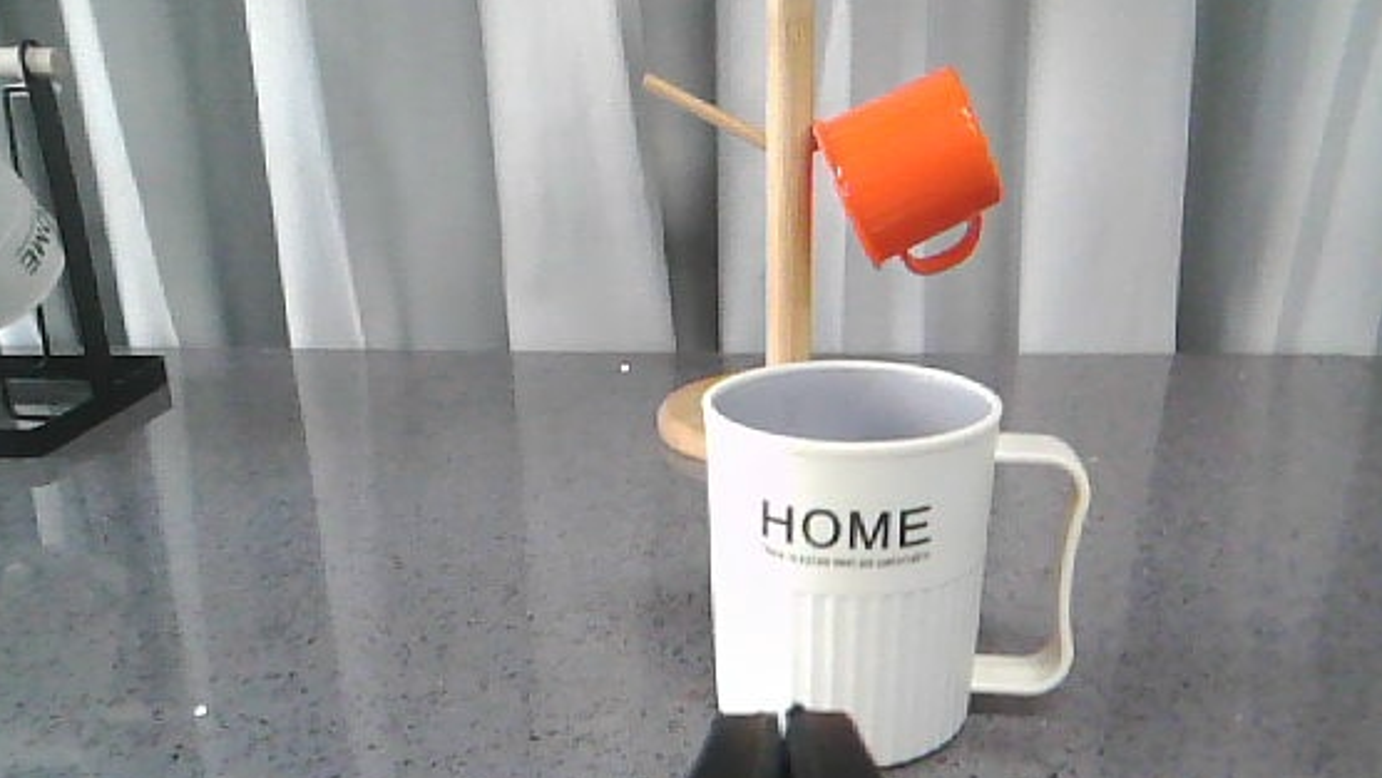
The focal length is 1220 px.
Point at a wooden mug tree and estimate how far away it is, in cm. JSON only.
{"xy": [789, 125], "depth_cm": 55.3}
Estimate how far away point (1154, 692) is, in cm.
37.9
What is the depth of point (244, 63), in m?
0.73
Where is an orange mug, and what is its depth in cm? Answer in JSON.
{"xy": [910, 160], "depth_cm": 53.7}
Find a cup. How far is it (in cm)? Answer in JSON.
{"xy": [848, 466], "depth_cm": 30.2}
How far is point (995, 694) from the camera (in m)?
0.38
